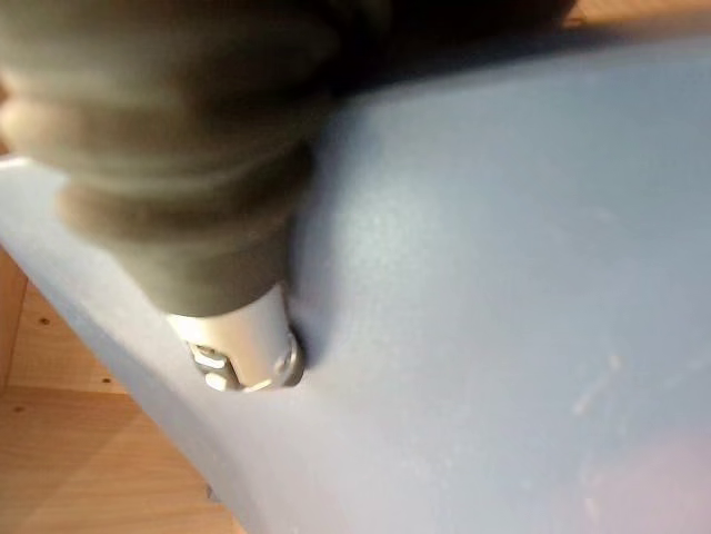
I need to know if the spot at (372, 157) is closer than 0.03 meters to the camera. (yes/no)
No

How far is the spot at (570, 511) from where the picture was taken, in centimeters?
9.9 centimeters

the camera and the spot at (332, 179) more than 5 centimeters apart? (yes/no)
Yes

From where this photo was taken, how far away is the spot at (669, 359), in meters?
0.061 meters

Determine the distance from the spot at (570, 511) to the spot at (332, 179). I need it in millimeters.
112 millimeters

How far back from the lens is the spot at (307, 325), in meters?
0.101 meters

